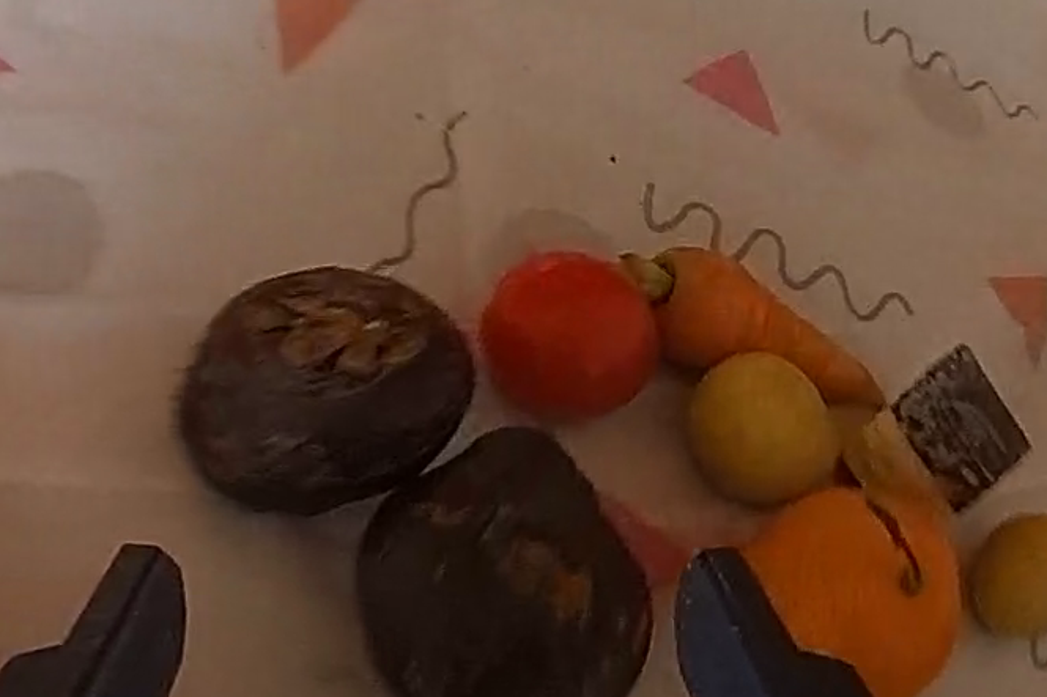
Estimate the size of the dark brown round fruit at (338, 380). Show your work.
True span ≈ 4.5 cm
Endpoints: (180, 432), (465, 340)
Span in the image = √((465 − 180)² + (432 − 340)²) = 299 px
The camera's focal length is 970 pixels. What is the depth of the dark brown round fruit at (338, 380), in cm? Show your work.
Distance = focal length × true span / span in the image = 970 × 4.5 / 299 = 14.6 cm
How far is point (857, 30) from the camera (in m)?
0.255
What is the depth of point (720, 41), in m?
0.237
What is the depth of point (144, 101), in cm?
18.9
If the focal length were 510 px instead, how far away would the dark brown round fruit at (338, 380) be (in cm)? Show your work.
Distance = focal length × true span / span in the image = 510 × 4.5 / 299 = 7.7 cm
